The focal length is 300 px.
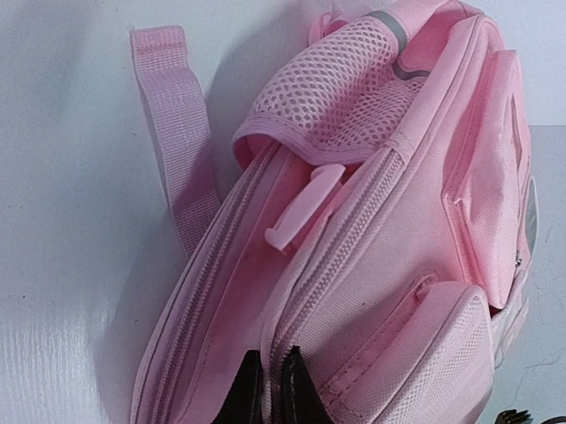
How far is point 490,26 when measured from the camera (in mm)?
134

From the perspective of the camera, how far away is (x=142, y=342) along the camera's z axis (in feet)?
0.420

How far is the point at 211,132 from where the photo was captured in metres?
0.142

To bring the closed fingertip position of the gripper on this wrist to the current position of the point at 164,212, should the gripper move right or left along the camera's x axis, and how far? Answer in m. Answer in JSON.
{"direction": "left", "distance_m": 0.051}

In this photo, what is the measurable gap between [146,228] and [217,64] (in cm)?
8.8

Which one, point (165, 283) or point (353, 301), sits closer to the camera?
point (353, 301)

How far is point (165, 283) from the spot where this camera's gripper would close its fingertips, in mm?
69

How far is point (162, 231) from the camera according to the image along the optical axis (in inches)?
5.20

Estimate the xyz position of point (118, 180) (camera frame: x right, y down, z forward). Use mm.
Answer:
(-68, -11, 119)

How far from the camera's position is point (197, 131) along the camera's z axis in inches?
5.41

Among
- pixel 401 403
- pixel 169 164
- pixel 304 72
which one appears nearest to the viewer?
pixel 401 403

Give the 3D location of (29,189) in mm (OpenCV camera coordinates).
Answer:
(-101, -7, 95)

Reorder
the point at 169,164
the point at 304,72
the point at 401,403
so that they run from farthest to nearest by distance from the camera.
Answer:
the point at 169,164 > the point at 304,72 > the point at 401,403

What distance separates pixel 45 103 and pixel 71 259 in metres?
0.067

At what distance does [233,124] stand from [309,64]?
0.177 ft

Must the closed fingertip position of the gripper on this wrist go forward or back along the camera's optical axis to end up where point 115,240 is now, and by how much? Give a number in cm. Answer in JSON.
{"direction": "forward", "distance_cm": 2.6}

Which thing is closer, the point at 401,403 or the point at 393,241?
the point at 401,403

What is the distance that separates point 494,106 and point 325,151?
10.7 cm

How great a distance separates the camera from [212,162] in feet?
0.469

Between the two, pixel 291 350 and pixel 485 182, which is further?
pixel 485 182

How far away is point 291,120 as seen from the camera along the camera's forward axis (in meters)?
0.109

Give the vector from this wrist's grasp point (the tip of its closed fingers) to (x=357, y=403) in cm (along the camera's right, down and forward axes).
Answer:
(2.9, 1.9, -0.4)

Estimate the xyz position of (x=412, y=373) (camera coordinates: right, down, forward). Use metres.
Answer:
(0.051, 0.062, 0.092)

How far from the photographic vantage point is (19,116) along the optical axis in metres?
0.089

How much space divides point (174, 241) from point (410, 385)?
118mm

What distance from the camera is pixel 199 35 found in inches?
5.23

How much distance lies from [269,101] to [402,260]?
85 millimetres
